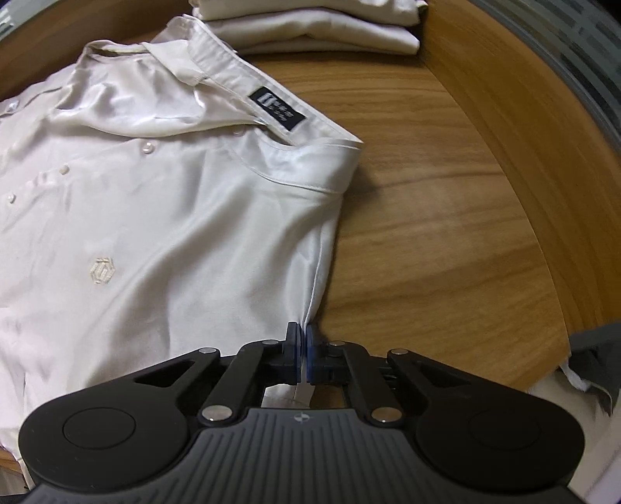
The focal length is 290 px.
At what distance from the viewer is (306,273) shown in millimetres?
175

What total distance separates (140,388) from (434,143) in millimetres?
267

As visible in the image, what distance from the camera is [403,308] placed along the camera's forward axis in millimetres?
171

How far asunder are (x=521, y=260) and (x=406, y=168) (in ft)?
0.404

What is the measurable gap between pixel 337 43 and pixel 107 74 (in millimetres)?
284

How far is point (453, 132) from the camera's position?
0.773ft

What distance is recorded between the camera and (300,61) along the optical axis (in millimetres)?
275

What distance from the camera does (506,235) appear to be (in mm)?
196

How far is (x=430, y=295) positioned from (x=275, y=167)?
0.138m

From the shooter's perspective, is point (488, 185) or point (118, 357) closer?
point (118, 357)

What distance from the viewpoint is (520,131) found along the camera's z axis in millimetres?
201

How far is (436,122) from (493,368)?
0.223m

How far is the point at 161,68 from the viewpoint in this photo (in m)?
0.241

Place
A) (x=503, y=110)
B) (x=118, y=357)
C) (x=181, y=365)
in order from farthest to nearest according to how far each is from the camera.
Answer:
(x=503, y=110) → (x=118, y=357) → (x=181, y=365)

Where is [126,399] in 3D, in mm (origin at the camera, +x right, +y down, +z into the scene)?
(-42, 33, 54)

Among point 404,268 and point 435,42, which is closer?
point 404,268

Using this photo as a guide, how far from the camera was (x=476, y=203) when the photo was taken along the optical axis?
0.204m

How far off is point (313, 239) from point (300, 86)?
17.3 cm

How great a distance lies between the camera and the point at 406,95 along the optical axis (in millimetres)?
252

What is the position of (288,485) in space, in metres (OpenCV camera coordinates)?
(-0.002, 0.037, 0.038)

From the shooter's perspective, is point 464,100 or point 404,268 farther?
point 464,100

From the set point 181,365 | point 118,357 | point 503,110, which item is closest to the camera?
point 181,365

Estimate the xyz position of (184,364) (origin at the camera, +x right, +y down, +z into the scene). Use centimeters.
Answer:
(-3.6, 3.2, 8.0)
